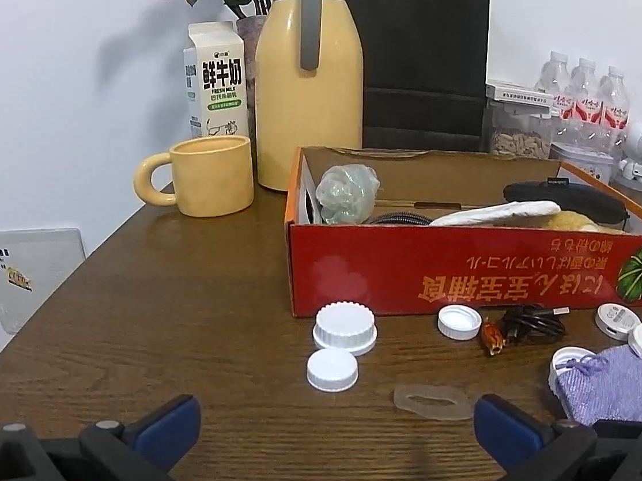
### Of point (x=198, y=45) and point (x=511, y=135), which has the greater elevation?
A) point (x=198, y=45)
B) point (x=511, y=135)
A

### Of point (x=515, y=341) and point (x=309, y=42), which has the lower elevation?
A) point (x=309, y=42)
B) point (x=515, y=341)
B

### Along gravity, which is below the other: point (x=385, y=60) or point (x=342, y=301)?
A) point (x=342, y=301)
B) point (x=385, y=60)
A

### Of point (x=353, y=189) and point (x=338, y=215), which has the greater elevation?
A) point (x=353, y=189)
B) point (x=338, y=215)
A

